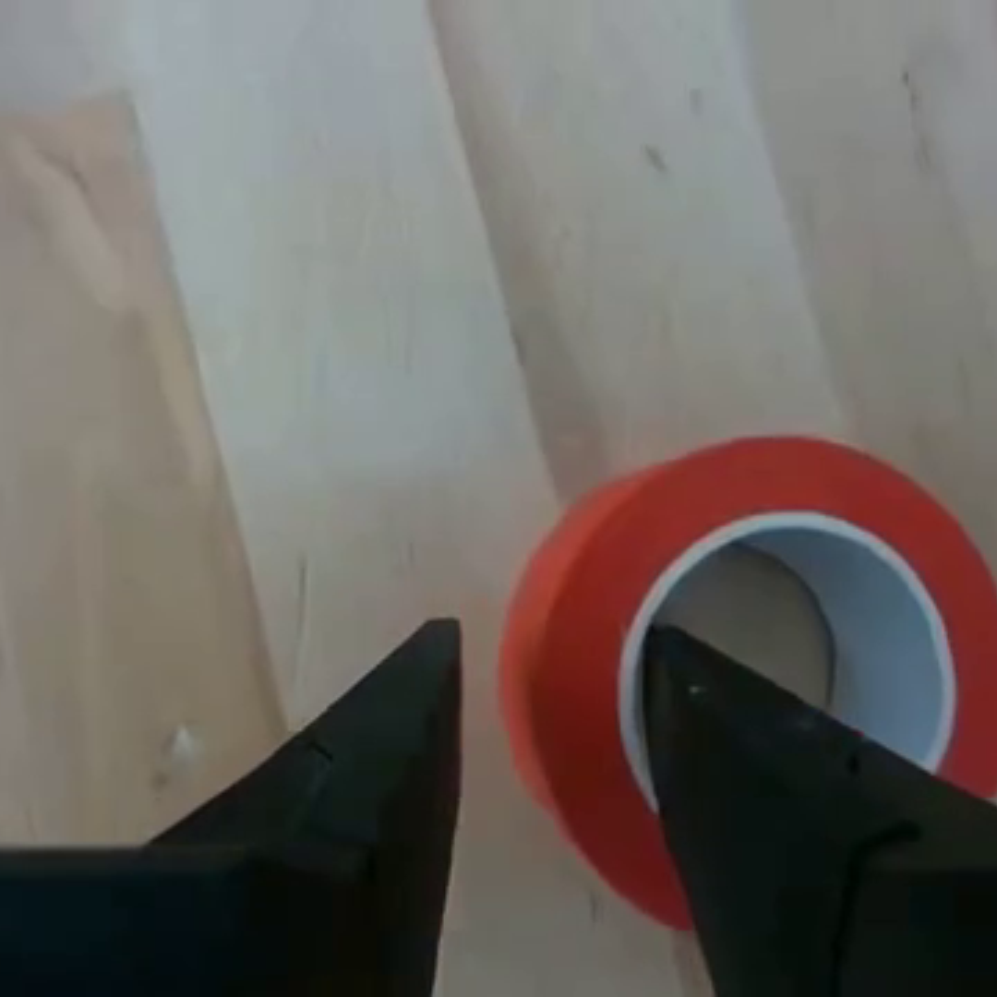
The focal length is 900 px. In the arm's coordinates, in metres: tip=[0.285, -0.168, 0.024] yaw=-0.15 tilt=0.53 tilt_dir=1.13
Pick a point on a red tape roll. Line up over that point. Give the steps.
Red tape roll: pixel (793, 497)
Spot straight below the gripper: (555, 665)
Gap right in the image ≈ 0.031 m
Gap up in the image ≈ 0.021 m
Image right, in the arm's axes = (cos(yaw), sin(yaw)) = (cos(-0.15), sin(-0.15)) = (0.989, -0.149)
Image up, in the arm's axes = (-sin(yaw), cos(yaw)) = (0.149, 0.989)
Move = gap right · image right + gap up · image up = 0.031 · (0.989, -0.149) + 0.021 · (0.149, 0.989) = (0.034, 0.016) m
New position = tip + move = (0.285, -0.168) + (0.034, 0.016) = (0.319, -0.152) m
Length of the move = √(0.034² + 0.016²) = 0.038 m
Already lined up (within 0.02 m)? 0.038 ≥ 0.02, so no
